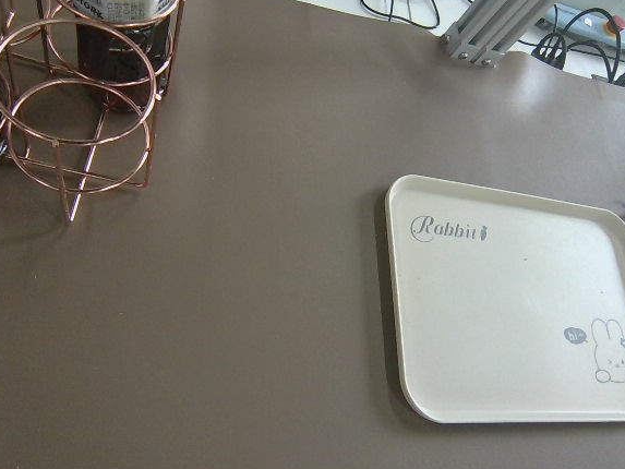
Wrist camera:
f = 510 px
Give me the range from the camera to the point at column 589, row 178. Answer in m. No need to be exact.
0.59 m
Find the depth of the point at column 48, row 388. Answer in m. No need to be exact.
0.32 m
What's the camera's distance to the point at column 344, row 309? Answer in m. No need to be exact.
0.42 m
Roughly how far is the point at column 292, row 135 from the point at column 184, row 157 in the actual scene? Answer in m. No need to be exact.
0.10 m
Give me the range from the camera to the point at column 292, row 135. Answer in m. No need to be exact.
0.46 m
Ranking the point at column 616, row 312 and the point at column 184, row 157 by distance from the camera, which comes out farther?
the point at column 616, row 312
How far away from the viewer does the point at column 527, row 143 sit? Answer in m. No need to be exact.
0.57 m
